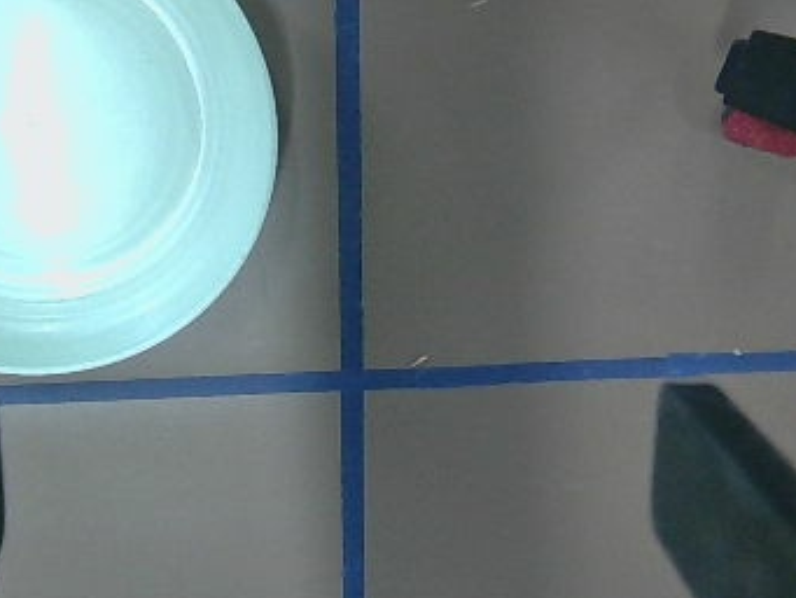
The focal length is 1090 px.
The mint-green plate at (19, 106) is positioned to the gripper's left.
The gripper's remaining advance to be level with the mint-green plate at (19, 106) is 271 mm.
